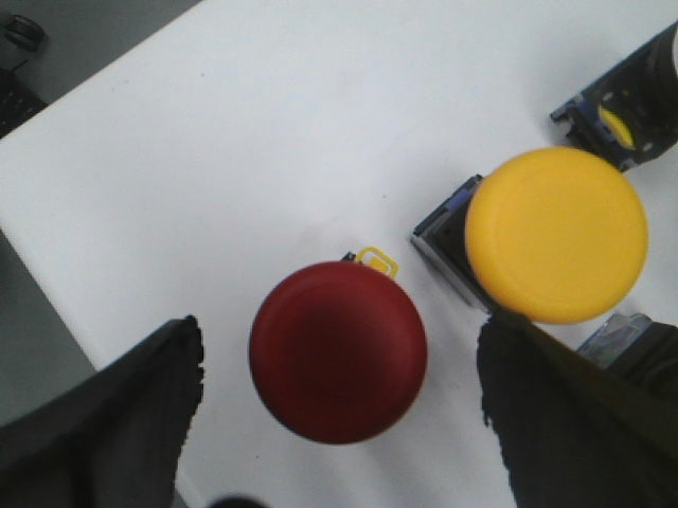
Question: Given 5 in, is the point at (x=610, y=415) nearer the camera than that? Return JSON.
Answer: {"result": true}

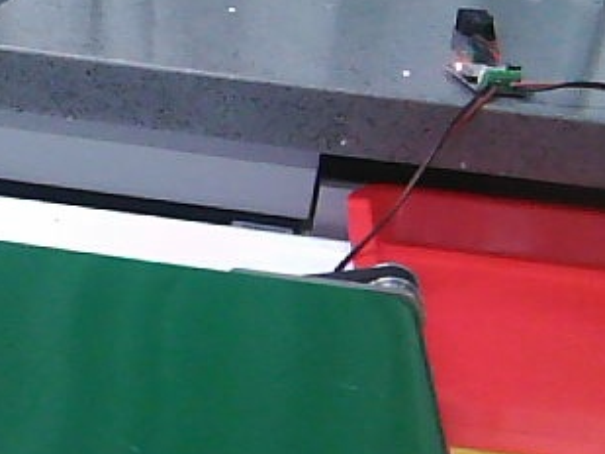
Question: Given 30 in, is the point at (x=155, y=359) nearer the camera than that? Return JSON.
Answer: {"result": true}

